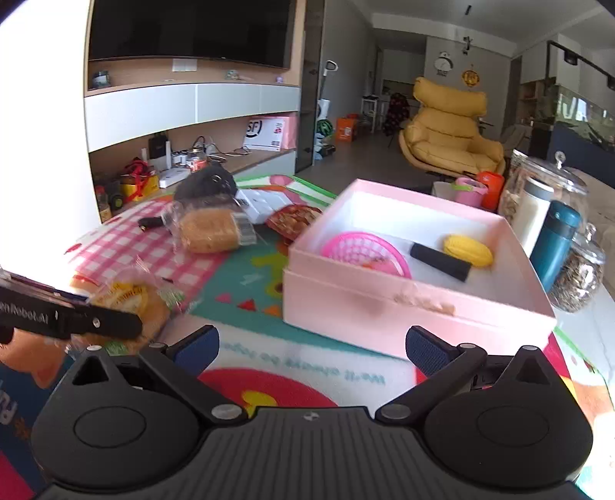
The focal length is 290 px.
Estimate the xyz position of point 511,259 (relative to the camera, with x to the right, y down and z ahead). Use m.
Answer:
(0.205, -0.001, 0.242)

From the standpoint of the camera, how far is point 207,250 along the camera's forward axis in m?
0.278

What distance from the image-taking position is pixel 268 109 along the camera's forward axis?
5.517ft

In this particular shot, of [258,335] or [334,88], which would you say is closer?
[258,335]

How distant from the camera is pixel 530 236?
436mm

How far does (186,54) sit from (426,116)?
5.845 feet

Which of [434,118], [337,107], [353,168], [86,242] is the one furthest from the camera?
[337,107]

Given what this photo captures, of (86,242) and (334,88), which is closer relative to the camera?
(86,242)

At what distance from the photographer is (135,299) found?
183 millimetres

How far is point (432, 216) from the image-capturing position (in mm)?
322

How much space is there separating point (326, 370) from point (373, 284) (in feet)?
0.222

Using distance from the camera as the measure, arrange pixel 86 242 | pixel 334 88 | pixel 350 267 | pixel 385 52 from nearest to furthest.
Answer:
pixel 350 267, pixel 86 242, pixel 334 88, pixel 385 52

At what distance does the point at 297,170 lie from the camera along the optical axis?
237.3 cm

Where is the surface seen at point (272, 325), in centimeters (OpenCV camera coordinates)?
(-3.1, 5.2, 22.0)

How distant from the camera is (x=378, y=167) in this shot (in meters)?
2.776

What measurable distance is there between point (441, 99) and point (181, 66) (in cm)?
190.9

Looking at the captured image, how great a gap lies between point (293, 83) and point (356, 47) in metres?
2.833

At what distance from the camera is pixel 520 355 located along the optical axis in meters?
0.072

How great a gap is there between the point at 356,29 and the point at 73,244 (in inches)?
190.78

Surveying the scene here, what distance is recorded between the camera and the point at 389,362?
0.194 m

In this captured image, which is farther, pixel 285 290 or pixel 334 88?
pixel 334 88

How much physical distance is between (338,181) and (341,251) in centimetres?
213.8

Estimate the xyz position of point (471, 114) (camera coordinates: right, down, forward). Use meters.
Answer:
(1.328, -1.203, 1.877)
